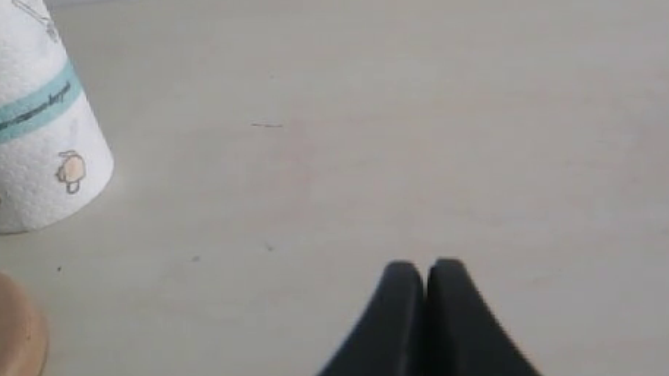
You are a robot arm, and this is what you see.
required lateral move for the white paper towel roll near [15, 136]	Left
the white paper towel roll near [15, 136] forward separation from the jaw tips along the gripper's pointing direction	263 millimeters
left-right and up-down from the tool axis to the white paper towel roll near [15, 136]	Left by 218 millimeters and down by 72 millimeters
